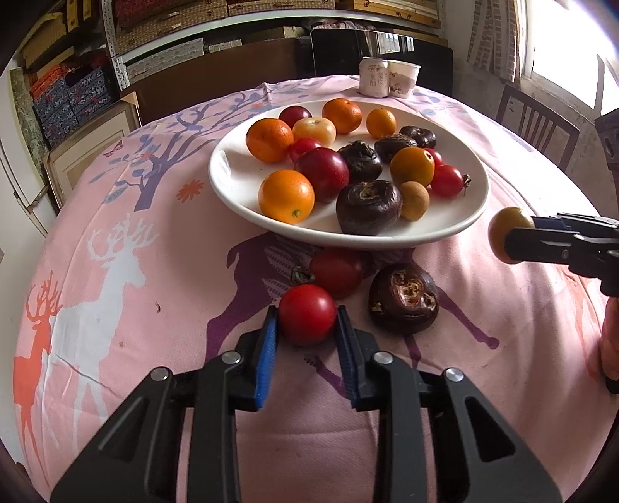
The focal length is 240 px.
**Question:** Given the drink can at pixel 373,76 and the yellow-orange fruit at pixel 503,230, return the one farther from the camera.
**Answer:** drink can

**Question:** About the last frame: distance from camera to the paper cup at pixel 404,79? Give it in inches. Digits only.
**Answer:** 14.5

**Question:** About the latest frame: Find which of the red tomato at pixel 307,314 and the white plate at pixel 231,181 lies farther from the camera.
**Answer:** white plate

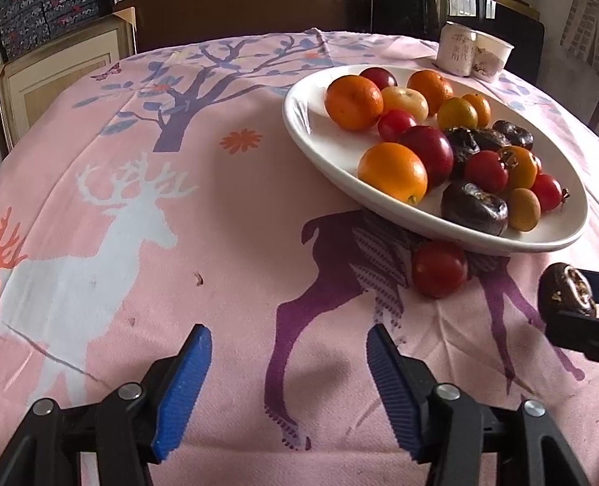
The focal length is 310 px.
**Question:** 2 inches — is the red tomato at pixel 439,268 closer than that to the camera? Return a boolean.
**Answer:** false

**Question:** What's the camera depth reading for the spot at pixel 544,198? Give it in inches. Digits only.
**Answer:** 7.0

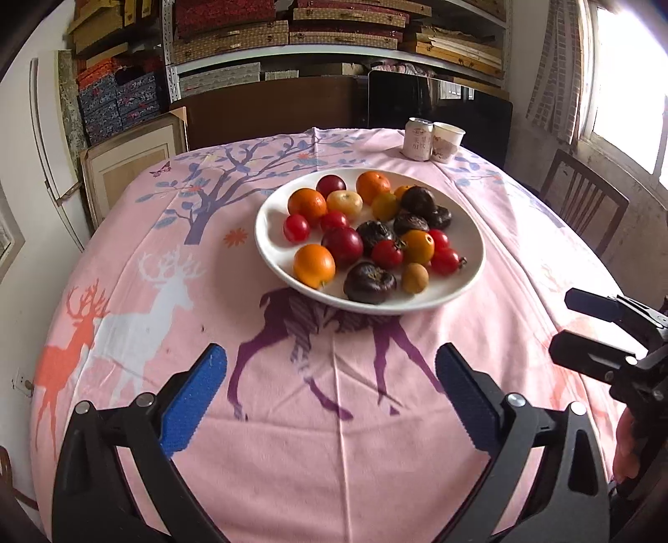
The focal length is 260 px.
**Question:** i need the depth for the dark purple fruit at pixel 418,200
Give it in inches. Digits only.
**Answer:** 11.3

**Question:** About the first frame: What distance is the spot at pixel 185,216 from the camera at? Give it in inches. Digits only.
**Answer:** 7.6

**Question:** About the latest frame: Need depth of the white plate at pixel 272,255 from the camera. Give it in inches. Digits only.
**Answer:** 9.6

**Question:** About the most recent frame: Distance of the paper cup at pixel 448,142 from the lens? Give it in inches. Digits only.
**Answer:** 18.2

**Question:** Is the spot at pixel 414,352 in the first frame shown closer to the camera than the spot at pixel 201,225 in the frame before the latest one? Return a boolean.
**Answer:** true

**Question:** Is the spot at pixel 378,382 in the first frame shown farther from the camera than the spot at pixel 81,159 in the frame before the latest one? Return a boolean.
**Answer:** false

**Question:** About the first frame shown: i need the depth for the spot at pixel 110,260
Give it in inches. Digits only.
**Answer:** 6.5

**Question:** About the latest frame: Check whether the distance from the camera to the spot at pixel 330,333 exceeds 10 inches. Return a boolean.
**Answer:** false

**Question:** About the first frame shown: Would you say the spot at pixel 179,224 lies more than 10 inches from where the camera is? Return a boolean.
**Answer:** false

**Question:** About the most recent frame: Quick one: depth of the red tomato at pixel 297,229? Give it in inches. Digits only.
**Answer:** 10.5

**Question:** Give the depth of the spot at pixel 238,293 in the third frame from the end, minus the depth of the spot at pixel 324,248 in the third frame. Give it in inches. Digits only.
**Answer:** -3.2

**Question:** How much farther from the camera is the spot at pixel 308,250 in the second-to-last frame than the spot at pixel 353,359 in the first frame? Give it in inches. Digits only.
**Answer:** 3.5

